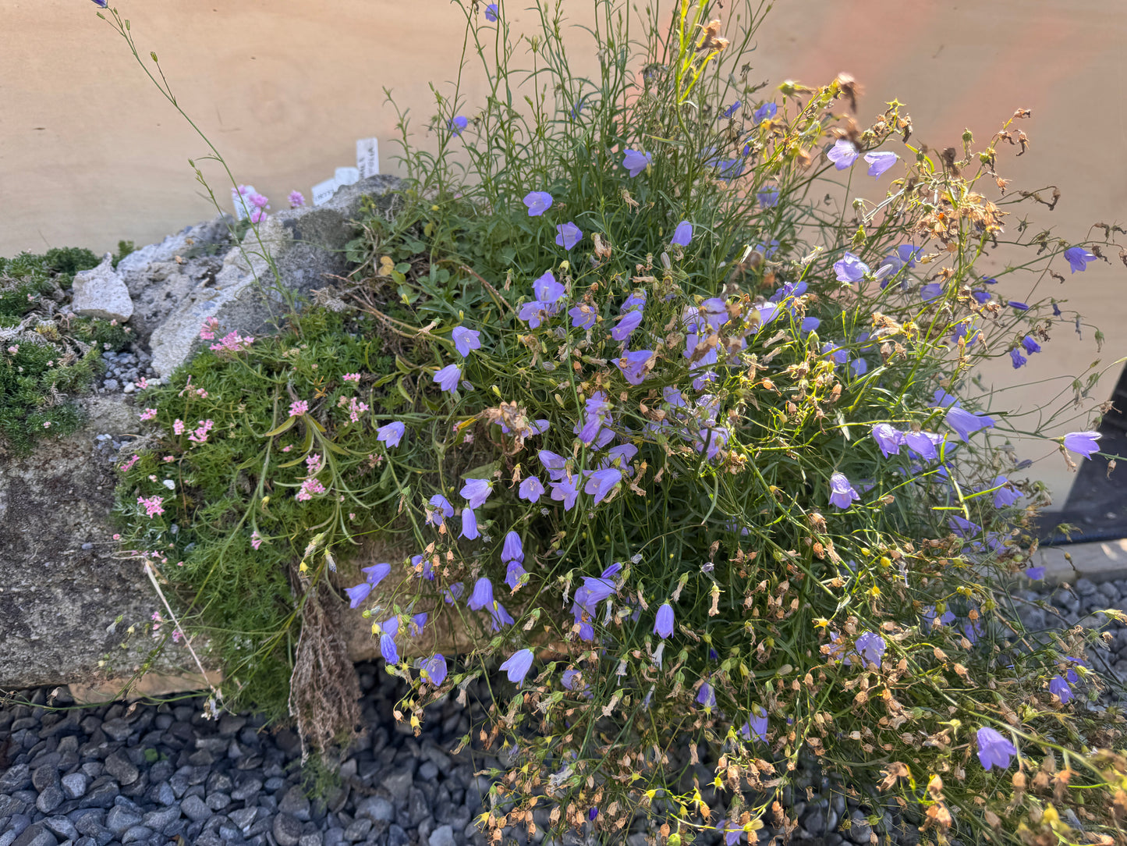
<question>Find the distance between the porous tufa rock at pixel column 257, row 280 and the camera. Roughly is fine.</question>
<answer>It's 47cm away.</answer>
